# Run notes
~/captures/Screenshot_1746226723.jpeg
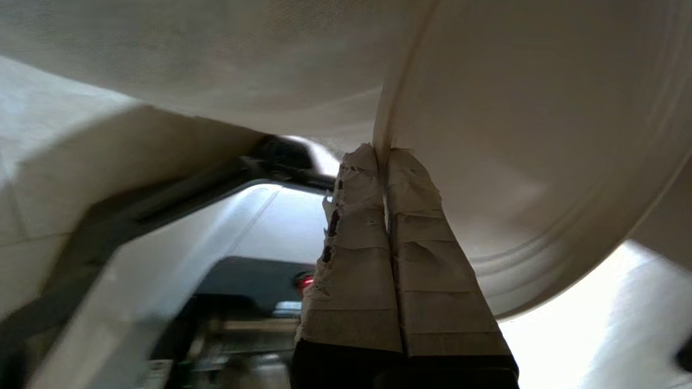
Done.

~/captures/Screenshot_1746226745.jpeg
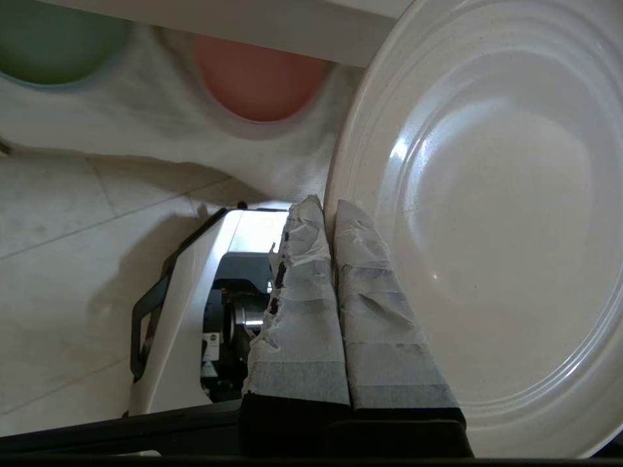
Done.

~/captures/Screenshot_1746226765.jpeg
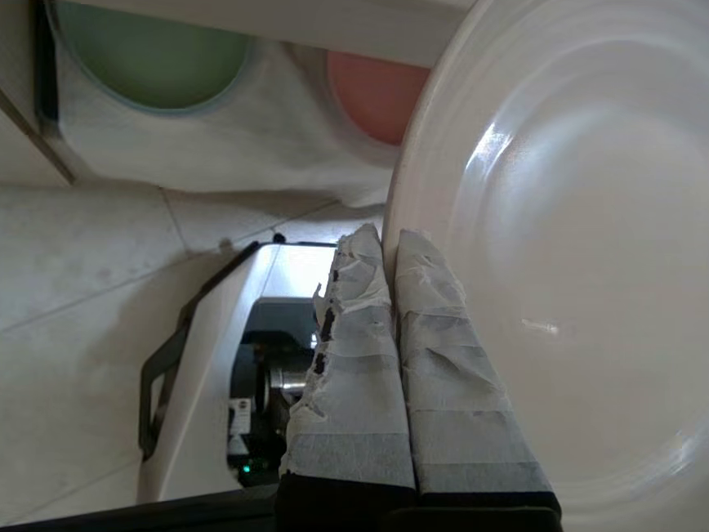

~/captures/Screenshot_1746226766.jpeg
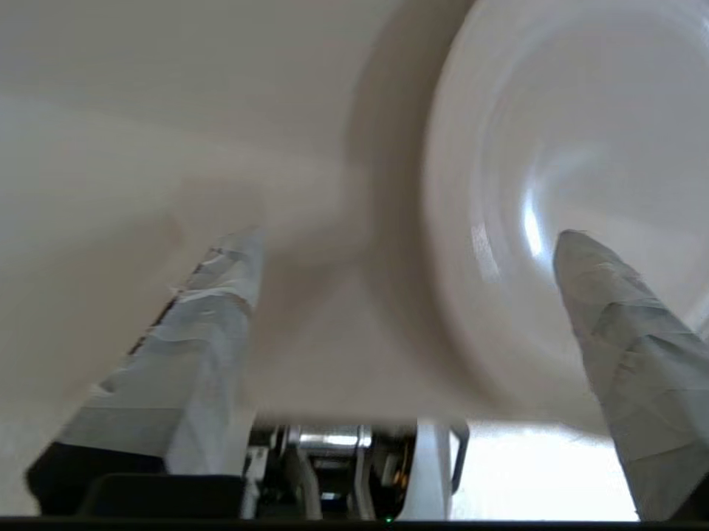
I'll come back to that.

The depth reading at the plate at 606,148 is 7.4 inches.
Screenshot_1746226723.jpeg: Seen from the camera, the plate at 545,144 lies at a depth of 7.9 inches.
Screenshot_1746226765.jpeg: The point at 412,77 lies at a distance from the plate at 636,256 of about 22.3 inches.
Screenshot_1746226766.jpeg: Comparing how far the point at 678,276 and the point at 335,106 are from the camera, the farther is the point at 678,276.
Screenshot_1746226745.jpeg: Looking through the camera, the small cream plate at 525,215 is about 7.2 inches away.
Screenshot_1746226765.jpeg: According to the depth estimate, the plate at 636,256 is 7.1 inches from the camera.
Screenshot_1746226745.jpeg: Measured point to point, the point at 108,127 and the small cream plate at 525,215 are 21.5 inches apart.
